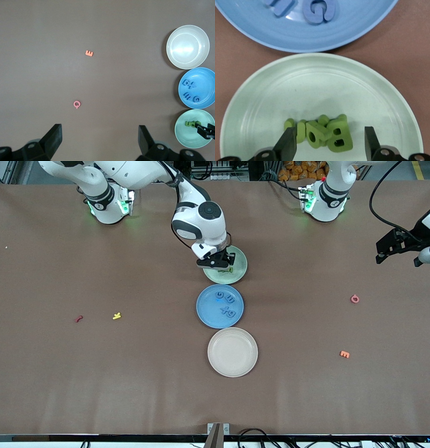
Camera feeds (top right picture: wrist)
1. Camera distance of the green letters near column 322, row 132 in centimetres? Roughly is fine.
The camera is 17 cm from the green letters near column 322, row 132.
